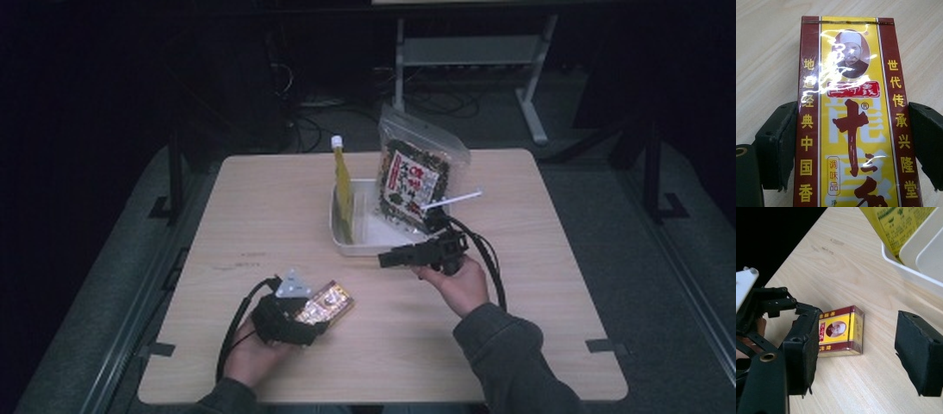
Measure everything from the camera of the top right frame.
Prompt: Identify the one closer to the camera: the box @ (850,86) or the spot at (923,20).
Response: The box @ (850,86)

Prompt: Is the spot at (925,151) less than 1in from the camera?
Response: No

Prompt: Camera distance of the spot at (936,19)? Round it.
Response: Approximately 15cm

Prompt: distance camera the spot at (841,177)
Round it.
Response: Approximately 7cm

